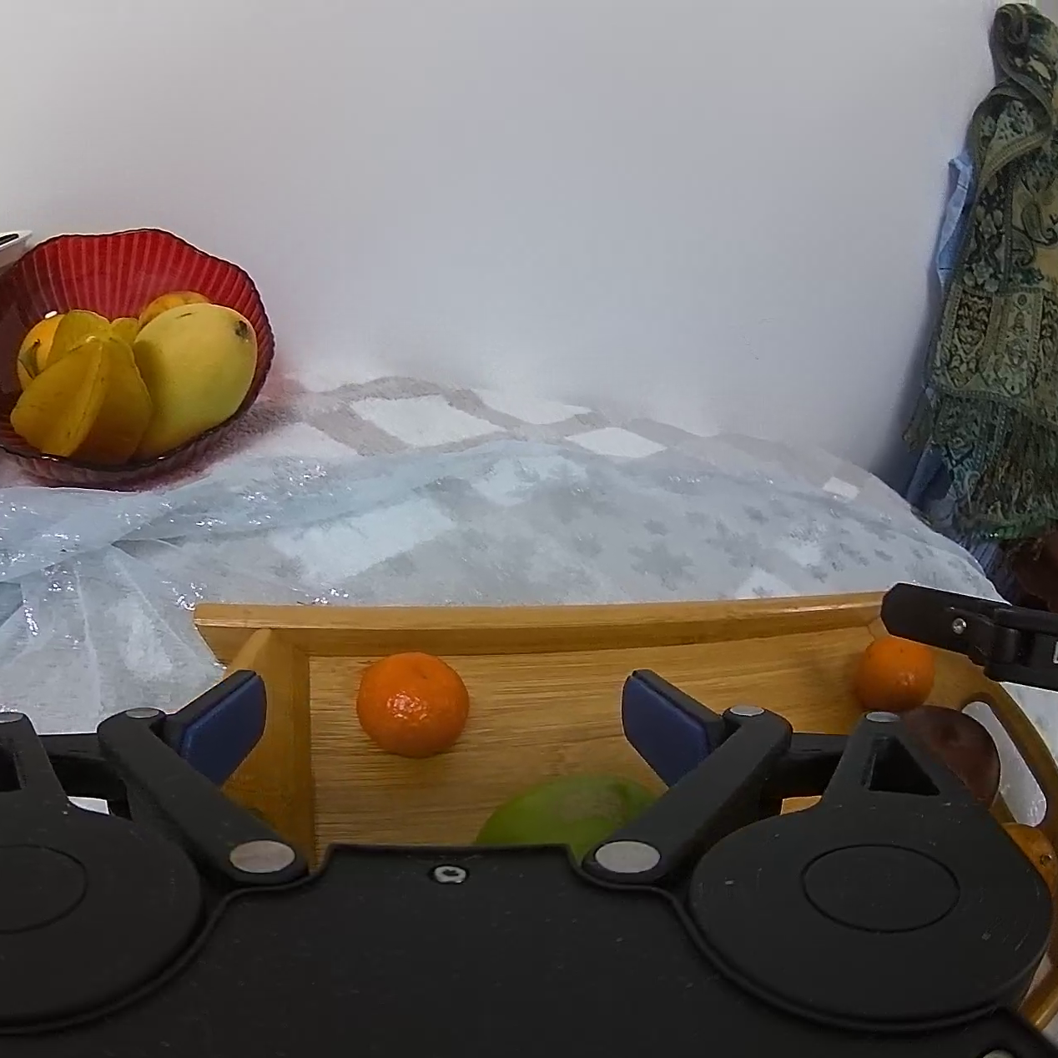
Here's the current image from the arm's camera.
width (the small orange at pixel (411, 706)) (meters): 0.037
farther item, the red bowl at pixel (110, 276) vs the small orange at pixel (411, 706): red bowl
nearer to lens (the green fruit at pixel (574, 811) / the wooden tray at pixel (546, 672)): green fruit
